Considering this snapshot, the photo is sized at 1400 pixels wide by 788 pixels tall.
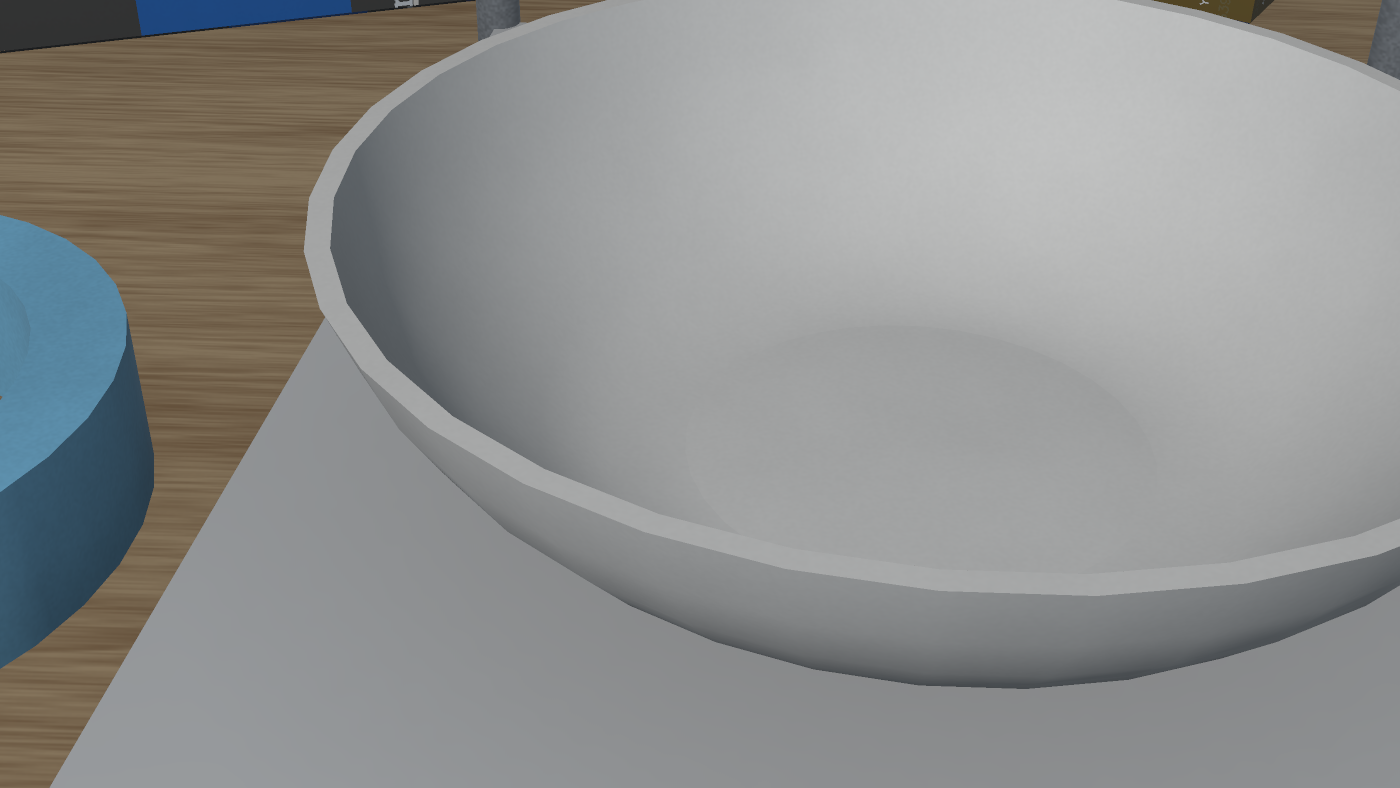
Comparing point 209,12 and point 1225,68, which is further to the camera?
point 209,12

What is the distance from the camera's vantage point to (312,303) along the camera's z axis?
0.30 metres

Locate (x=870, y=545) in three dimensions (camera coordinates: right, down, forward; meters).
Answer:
(0.021, 0.019, 0.220)

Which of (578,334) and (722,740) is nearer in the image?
(722,740)

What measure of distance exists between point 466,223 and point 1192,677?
0.11 metres

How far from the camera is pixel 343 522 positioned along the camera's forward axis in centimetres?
22.9

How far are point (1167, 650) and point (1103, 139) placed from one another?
0.13m

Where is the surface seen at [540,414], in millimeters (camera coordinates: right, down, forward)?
(-21, 3, 232)

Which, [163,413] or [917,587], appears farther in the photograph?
[163,413]

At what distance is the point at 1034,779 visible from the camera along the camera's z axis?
19.2 centimetres

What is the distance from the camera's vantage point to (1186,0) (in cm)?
41.3

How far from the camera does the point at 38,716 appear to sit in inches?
8.36

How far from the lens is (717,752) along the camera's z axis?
195 millimetres

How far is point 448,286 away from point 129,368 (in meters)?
0.05

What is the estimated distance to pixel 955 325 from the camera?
26.5 cm

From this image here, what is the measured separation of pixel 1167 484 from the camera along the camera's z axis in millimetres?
231

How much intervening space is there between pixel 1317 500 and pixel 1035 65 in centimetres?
9.2
